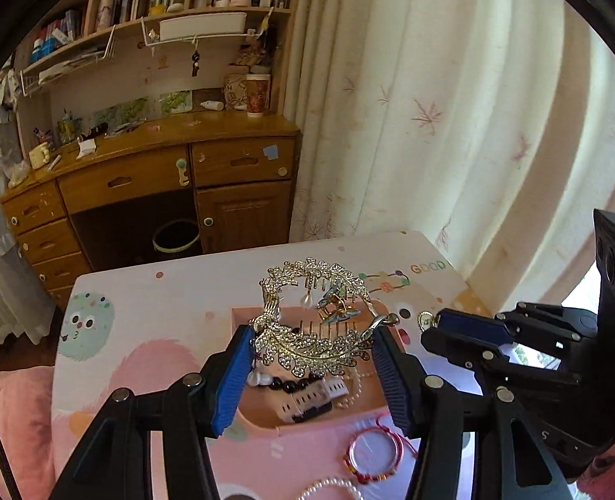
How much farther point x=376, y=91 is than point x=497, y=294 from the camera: 6.6 cm.
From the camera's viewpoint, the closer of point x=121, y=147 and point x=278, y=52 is point x=121, y=147.
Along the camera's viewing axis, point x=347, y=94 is 50.2 cm out.
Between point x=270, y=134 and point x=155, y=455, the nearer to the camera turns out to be point x=155, y=455.
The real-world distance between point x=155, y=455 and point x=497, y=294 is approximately 50.9 cm.
